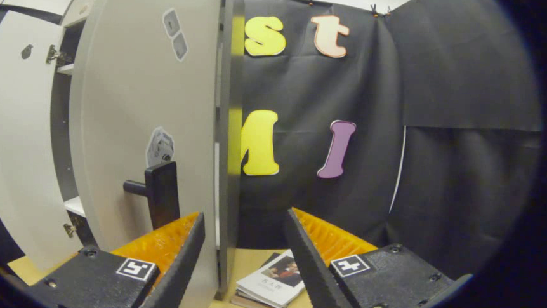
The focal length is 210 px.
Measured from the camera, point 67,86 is 32 cm away.
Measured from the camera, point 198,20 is 20 cm away.
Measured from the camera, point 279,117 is 86 cm away.
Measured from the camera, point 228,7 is 27 cm away.
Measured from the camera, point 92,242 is 45 cm away.
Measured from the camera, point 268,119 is 86 cm away.
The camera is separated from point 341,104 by 86 cm.
